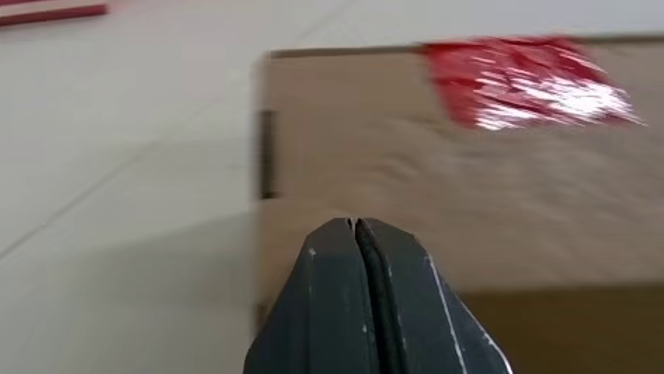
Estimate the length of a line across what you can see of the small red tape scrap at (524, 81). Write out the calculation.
Actual span ≈ 4.5 cm
Opposite edges: (437, 86), (607, 78)
Span in pixels = sqrt((607 - 437)^2 + (86 - 78)^2) = 170 px
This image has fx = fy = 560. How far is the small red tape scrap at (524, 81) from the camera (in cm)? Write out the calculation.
Distance = focal length * actual span / span in pixels = 560 * 4.5 / 170 = 14.8 cm
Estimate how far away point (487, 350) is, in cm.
6.3
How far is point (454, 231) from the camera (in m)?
0.11
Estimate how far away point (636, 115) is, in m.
0.13
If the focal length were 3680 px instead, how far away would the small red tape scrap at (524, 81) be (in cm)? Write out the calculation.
Distance = focal length * actual span / span in pixels = 3680 * 4.5 / 170 = 97.4 cm
